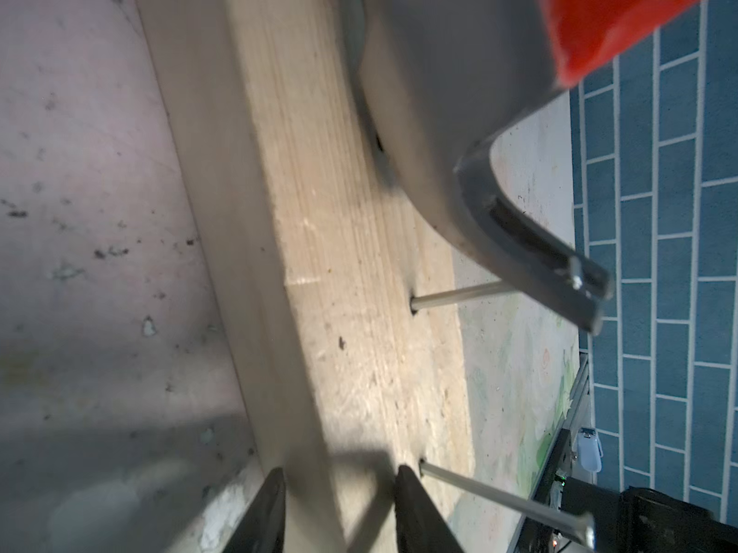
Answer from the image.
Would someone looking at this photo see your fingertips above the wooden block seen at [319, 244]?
no
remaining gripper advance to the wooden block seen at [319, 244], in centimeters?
1.2 centimeters
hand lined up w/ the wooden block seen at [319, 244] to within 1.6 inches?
no
